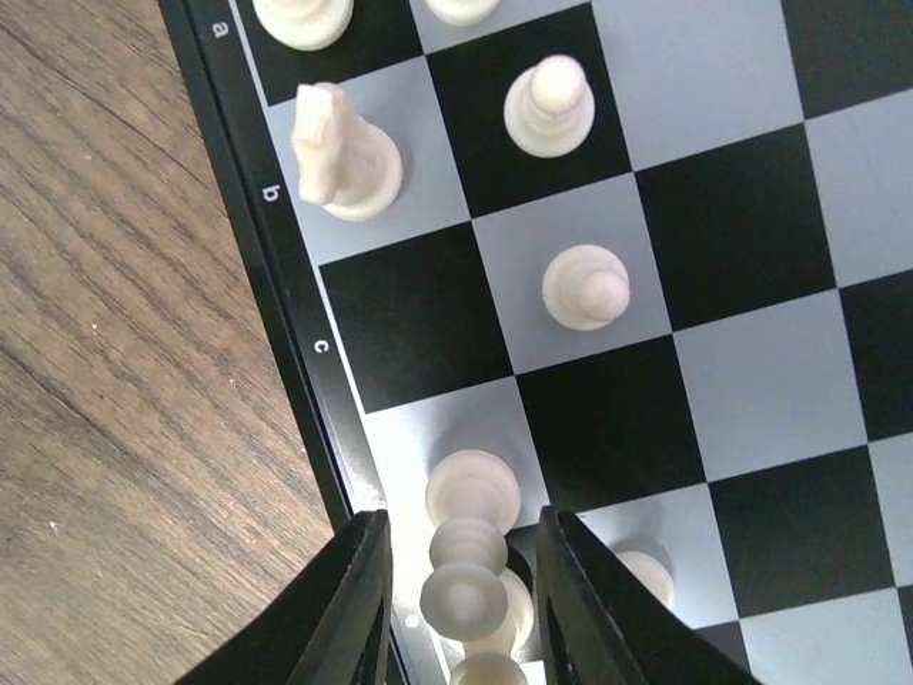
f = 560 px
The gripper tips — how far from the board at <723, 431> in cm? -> about 5.7 cm
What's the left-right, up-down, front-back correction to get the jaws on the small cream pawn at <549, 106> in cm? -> right by 1.3 cm, up by 6.8 cm and forward by 1.9 cm
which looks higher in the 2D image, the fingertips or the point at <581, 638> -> the fingertips
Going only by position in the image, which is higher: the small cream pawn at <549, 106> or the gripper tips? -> the small cream pawn at <549, 106>
